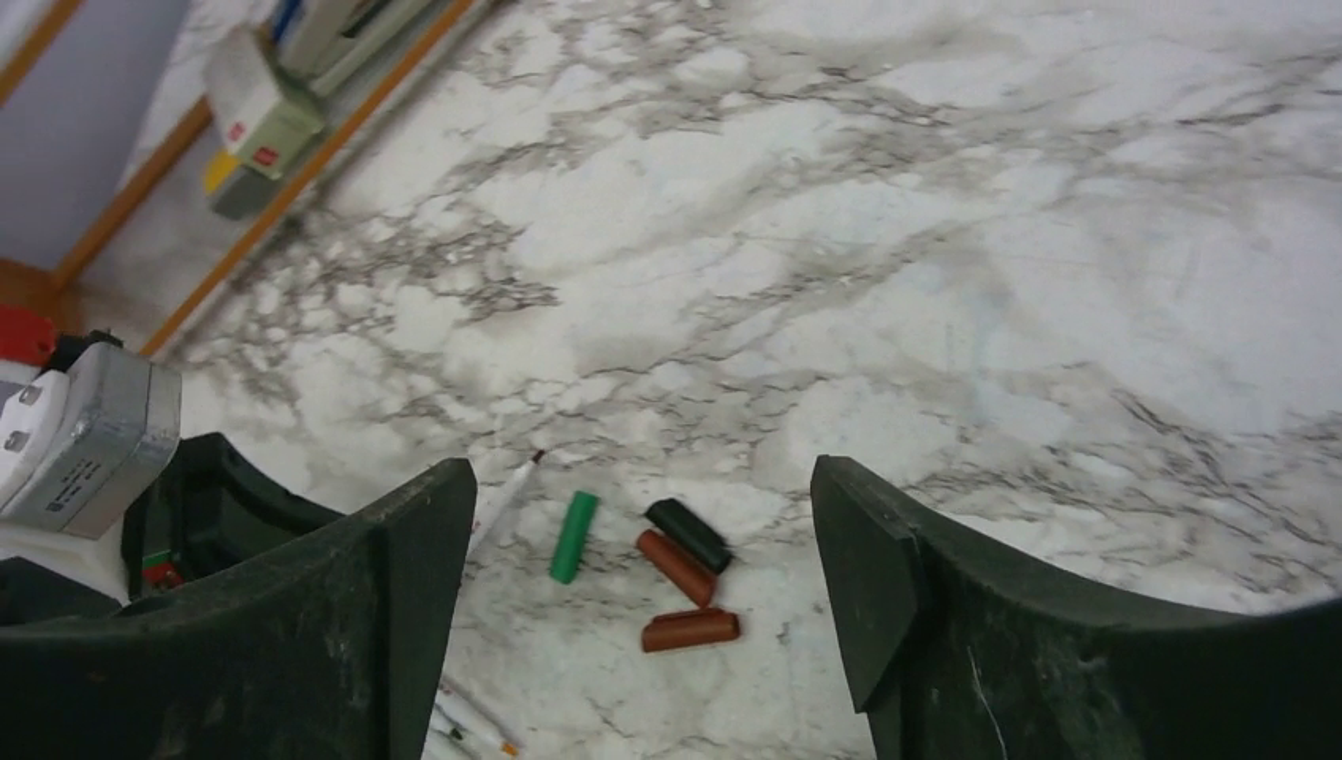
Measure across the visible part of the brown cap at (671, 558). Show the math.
Actual span ≈ 4.0 cm
Edges: (643, 532), (711, 595)
Apparent span = √((711 − 643)² + (595 − 532)²) = 93 px
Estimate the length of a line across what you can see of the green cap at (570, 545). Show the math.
Actual span ≈ 4.2 cm
Edges: (559, 582), (586, 493)
Apparent span = √((586 − 559)² + (582 − 493)²) = 93 px
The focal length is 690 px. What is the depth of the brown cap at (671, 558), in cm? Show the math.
Depth = focal length × actual span ÷ apparent span = 690 × 4.0 ÷ 93 = 29.7 cm
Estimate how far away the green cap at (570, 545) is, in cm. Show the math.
Depth = focal length × actual span ÷ apparent span = 690 × 4.2 ÷ 93 = 31.2 cm
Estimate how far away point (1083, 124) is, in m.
0.270
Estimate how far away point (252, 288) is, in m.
0.497
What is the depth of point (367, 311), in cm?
43.3
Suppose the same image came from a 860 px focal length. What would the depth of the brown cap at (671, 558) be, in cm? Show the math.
Depth = focal length × actual span ÷ apparent span = 860 × 4.0 ÷ 93 = 37.0 cm
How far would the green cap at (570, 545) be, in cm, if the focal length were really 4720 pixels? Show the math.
Depth = focal length × actual span ÷ apparent span = 4720 × 4.2 ÷ 93 = 213.2 cm
